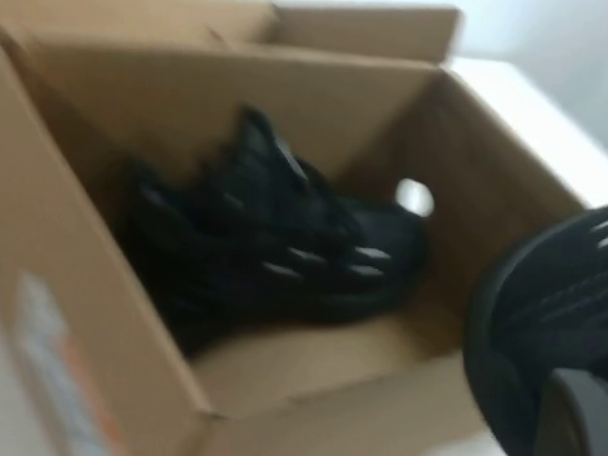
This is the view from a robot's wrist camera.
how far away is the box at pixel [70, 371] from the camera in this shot Roughly 337 mm.
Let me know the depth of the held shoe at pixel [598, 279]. The held shoe at pixel [598, 279] sits about 245 mm away.
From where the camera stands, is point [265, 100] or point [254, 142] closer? Going with point [254, 142].
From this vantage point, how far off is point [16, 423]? Maybe 368 mm.
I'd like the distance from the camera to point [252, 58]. Looks like 450 mm.
